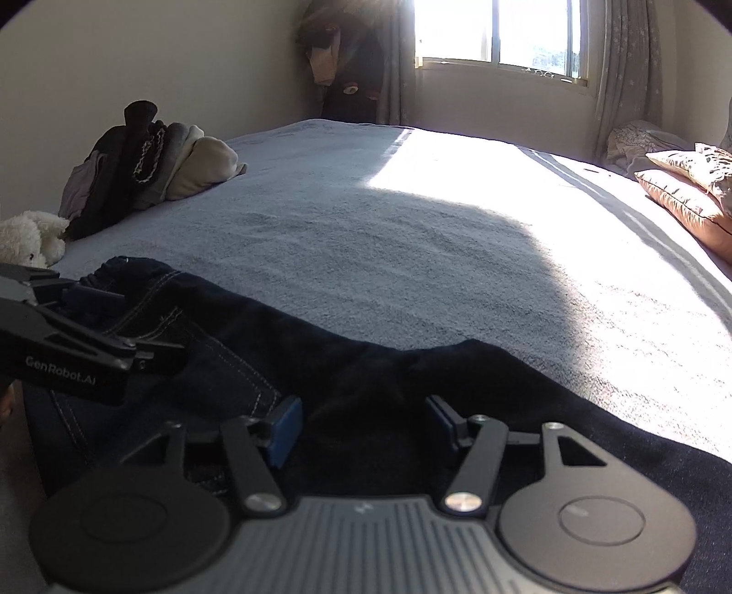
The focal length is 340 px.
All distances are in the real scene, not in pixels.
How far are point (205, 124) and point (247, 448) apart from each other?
2.072 metres

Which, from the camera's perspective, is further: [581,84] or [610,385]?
[581,84]

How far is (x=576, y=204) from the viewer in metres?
0.534

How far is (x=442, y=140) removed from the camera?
1.122m

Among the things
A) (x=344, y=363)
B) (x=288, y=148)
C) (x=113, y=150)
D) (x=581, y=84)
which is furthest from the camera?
(x=581, y=84)

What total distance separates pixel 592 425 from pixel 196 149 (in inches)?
27.58

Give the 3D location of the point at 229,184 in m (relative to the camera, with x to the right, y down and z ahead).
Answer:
(-0.263, -0.266, 0.589)

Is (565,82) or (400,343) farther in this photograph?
(565,82)

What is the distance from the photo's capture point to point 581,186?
2.273ft

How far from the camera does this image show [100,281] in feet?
0.756

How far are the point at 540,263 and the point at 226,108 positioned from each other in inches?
80.90

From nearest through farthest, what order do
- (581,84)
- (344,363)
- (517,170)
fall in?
(344,363)
(517,170)
(581,84)

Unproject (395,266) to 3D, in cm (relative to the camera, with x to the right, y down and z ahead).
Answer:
(2.8, -5.1, 31.4)

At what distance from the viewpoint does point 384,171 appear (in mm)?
631

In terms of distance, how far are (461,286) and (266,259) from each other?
18.5cm

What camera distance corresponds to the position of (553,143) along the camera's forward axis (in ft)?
6.080

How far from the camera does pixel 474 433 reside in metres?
0.091

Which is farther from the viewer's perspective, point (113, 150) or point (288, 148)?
point (288, 148)

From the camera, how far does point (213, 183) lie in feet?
1.931

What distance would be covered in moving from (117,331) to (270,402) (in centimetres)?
14.7

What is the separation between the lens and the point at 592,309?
257 mm

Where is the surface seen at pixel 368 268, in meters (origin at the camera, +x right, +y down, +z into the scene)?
(0.003, -0.048, 0.308)

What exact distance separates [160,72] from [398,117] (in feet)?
5.498
